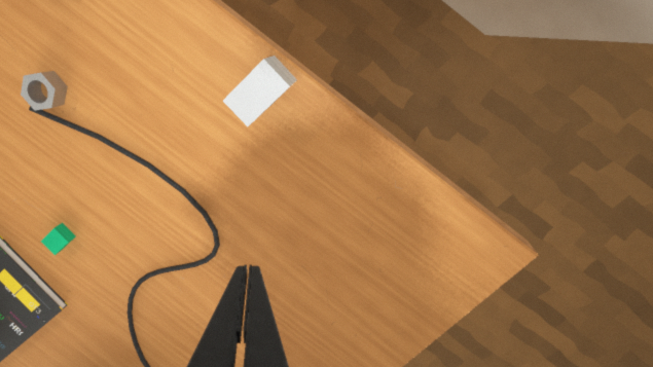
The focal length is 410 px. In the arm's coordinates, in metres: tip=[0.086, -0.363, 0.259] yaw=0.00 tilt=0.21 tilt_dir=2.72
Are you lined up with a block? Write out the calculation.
Block: pixel (259, 89)
Going straight down, the gripper lands at: (317, 119)
Offset right in the picture ≈ -0.040 m
Offset up in the picture ≈ 0.030 m
Picture right, in the arm's axes = (cos(yaw), sin(yaw)) = (cos(0.00), sin(0.00)) = (1.000, 0.000)
Picture up, in the arm's axes = (-sin(yaw), cos(yaw)) = (0.000, 1.000)
Move = offset right · picture right + offset up · picture up = -0.040 · (1.000, 0.000) + 0.030 · (0.000, 1.000) = (-0.040, 0.030) m
Target = tip + move = (0.086, -0.363) + (-0.040, 0.030) = (0.046, -0.333) m
Distance to move = √((-0.040)² + 0.030²) = 0.050 m
Lined up (within 0.02 m)? 0.050 ≥ 0.02, so no
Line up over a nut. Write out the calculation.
Nut: pixel (36, 92)
Going straight down, the gripper lands at: (317, 119)
Offset right in the picture ≈ -0.261 m
Offset up in the picture ≈ 0.022 m
Picture right, in the arm's axes = (cos(yaw), sin(yaw)) = (cos(0.00), sin(0.00)) = (1.000, 0.000)
Picture up, in the arm's axes = (-sin(yaw), cos(yaw)) = (0.000, 1.000)
Move = offset right · picture right + offset up · picture up = -0.261 · (1.000, 0.000) + 0.022 · (0.000, 1.000) = (-0.261, 0.022) m
Target = tip + move = (0.086, -0.363) + (-0.261, 0.022) = (-0.175, -0.341) m
Distance to move = √((-0.261)² + 0.022²) = 0.262 m
Already lined up (within 0.02 m)? 0.262 ≥ 0.02, so no
